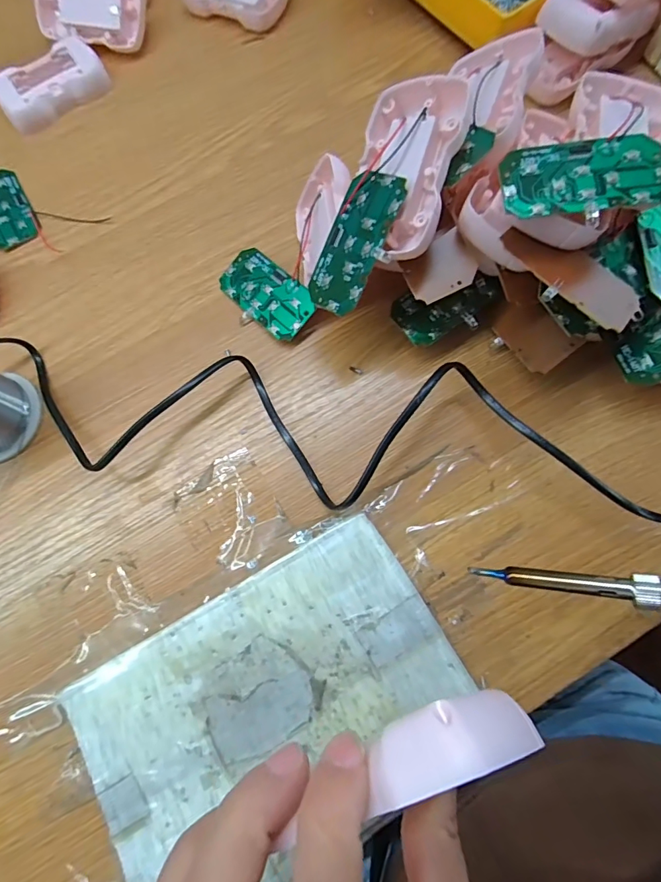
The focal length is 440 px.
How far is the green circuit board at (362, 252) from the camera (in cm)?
24.4
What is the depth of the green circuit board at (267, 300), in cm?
30.3
